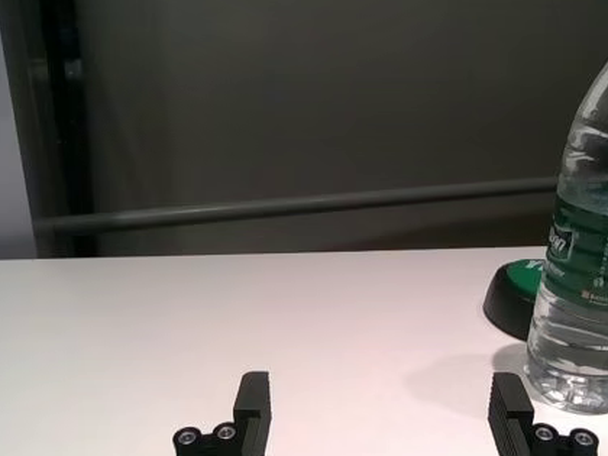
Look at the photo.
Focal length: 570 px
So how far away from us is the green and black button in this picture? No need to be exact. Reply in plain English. About 388 mm.
